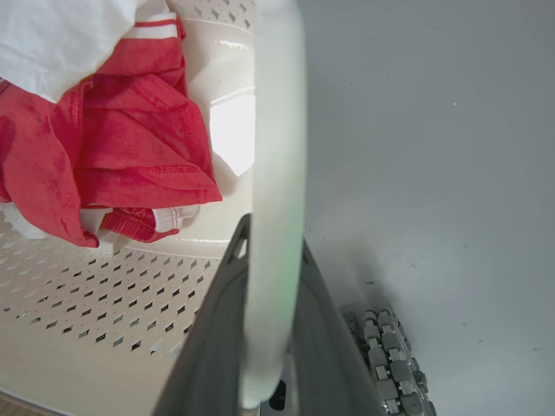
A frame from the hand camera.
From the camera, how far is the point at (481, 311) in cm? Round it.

51 cm

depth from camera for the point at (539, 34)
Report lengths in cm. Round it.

36 cm

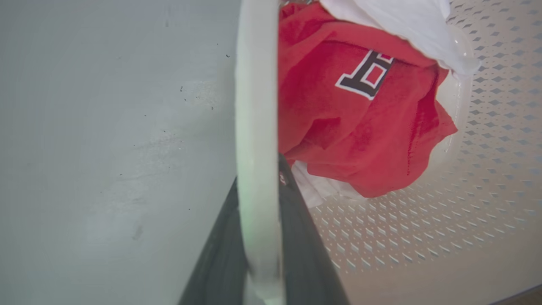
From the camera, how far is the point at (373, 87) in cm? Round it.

15 cm

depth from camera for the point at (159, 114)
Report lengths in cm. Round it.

25 cm

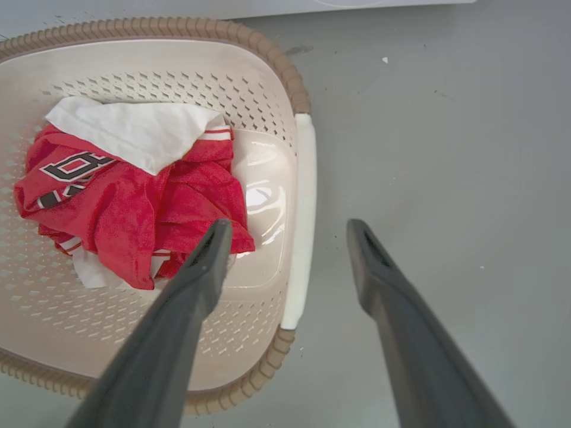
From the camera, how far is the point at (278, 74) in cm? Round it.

18 cm

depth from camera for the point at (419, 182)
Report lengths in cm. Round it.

31 cm

